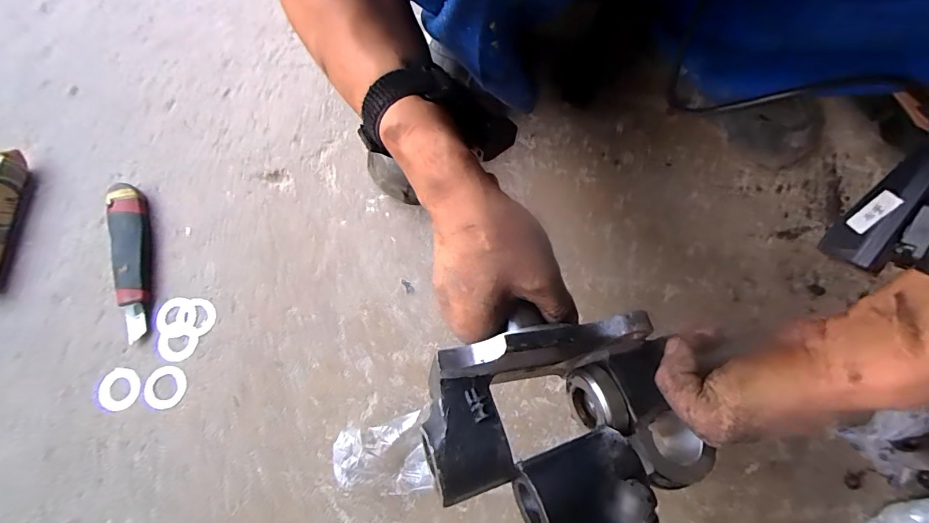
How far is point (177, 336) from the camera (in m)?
0.45
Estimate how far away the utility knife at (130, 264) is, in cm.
46.6
